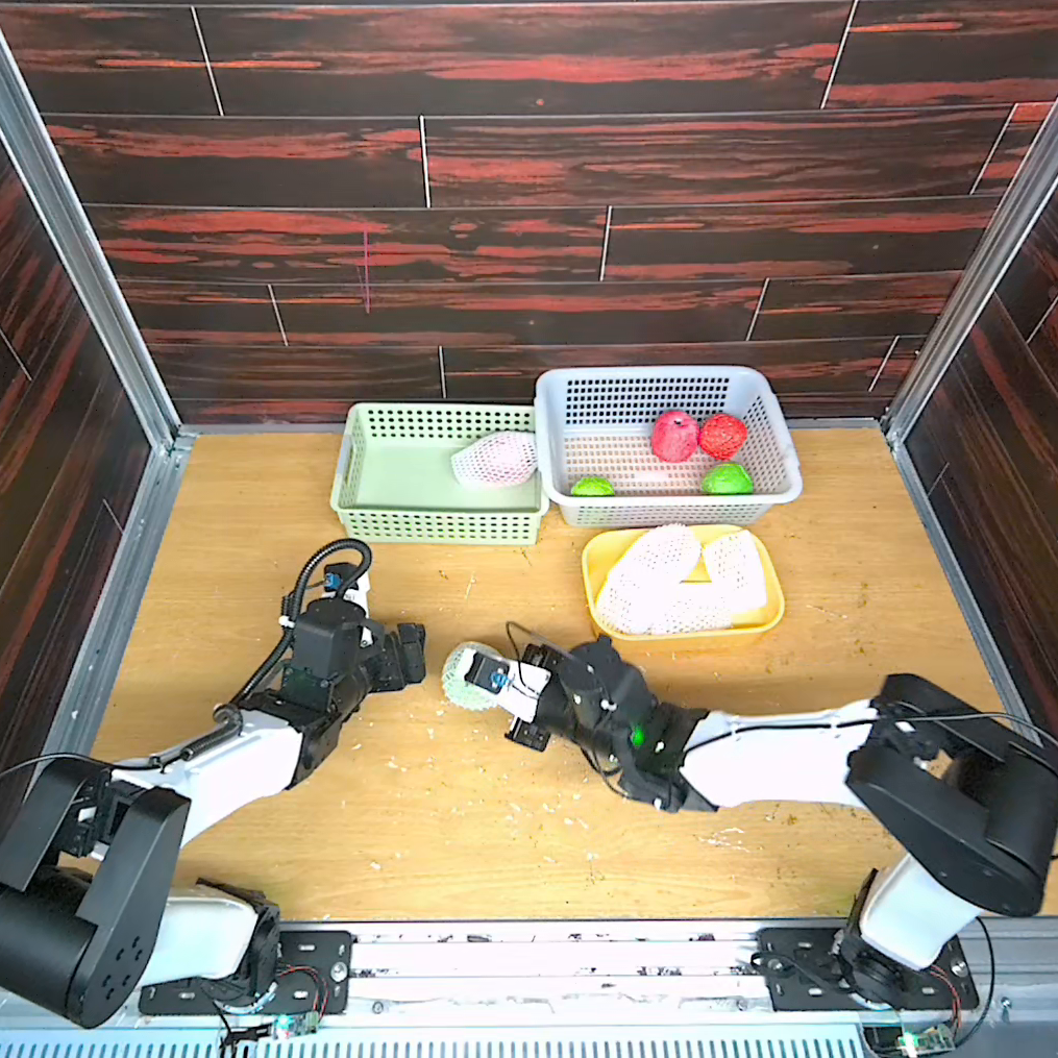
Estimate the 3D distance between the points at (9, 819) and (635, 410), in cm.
98.2
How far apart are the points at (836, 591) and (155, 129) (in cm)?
102.1
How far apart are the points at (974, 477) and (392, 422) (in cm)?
83.4
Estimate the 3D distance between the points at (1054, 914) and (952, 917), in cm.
38.3
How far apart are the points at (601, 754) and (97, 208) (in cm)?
88.9
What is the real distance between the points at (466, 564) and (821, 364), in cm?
62.0
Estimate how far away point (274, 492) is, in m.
1.146
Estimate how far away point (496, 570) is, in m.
1.057
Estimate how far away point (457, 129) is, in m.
0.874
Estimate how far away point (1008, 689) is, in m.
0.997
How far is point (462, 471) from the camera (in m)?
1.119
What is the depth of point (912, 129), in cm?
88.5
